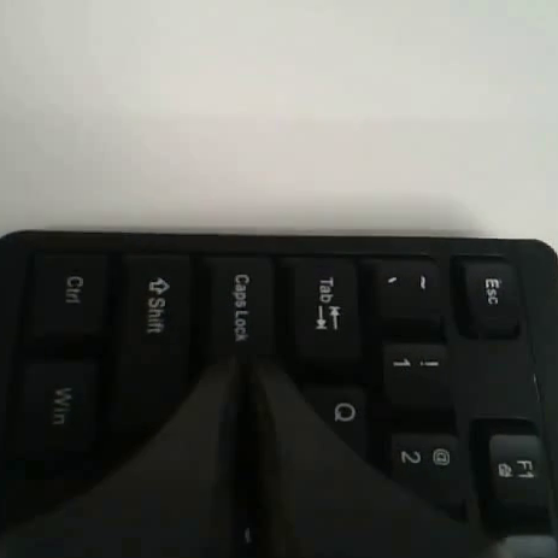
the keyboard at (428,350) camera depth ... 128 mm
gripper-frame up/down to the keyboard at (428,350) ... 11 mm up
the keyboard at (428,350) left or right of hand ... Right
